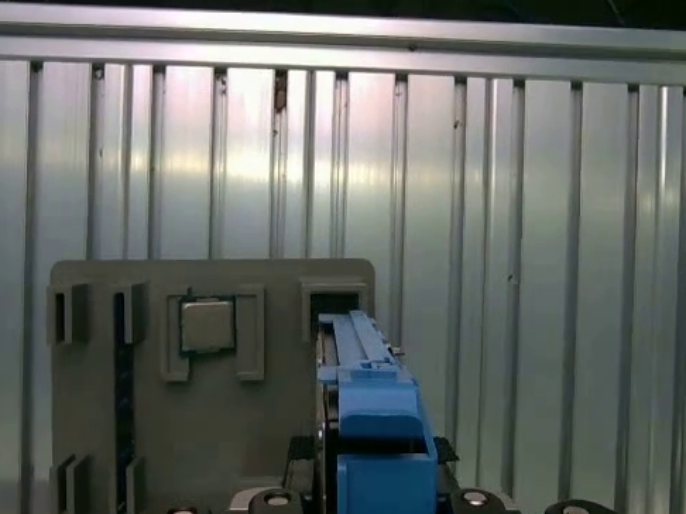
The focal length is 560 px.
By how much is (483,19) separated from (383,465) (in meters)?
1.248

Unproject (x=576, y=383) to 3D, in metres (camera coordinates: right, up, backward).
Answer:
(0.159, -0.086, -0.384)

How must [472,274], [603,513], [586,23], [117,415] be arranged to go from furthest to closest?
1. [586,23]
2. [472,274]
3. [117,415]
4. [603,513]

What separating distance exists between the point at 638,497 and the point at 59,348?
400 millimetres

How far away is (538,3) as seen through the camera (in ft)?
3.945

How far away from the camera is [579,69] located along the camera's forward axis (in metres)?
0.377

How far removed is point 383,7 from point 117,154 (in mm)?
970

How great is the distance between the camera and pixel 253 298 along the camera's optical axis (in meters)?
0.353

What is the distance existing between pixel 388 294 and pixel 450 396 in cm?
8.1

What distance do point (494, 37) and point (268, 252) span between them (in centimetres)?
20.8

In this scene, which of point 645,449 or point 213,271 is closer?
point 213,271

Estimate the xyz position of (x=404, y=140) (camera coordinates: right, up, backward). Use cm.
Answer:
(4.1, 7.8, -37.5)

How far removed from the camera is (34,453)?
0.361 meters

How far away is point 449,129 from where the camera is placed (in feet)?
1.230

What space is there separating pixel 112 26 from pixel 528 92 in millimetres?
279

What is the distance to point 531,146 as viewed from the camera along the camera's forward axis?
1.244 ft

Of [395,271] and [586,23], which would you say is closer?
[395,271]

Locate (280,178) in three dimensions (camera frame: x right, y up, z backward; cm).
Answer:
(-4.2, 5.2, -36.9)

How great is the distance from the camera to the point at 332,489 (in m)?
0.121

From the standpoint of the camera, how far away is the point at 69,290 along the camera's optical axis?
1.084 feet

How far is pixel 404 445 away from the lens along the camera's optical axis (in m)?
0.119

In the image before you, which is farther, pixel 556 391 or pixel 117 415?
pixel 556 391

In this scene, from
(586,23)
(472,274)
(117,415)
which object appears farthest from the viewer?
(586,23)
